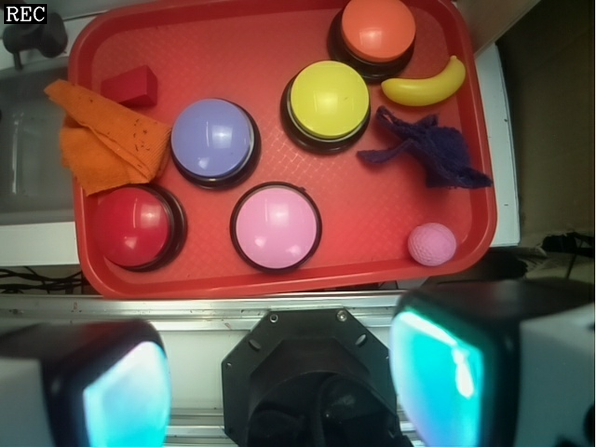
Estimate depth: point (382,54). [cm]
27.9cm.
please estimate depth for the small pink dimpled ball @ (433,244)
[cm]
28.2cm.
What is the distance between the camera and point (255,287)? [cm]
29.2cm.
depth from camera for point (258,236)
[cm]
27.6cm.
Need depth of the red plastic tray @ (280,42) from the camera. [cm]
31.3cm.
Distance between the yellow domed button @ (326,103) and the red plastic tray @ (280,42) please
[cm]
10.0cm.
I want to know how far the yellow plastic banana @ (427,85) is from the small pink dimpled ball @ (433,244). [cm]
15.3cm.
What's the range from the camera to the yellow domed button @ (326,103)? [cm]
27.4cm.
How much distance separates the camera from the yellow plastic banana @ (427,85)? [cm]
28.8cm.
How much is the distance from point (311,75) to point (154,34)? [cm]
17.7cm.
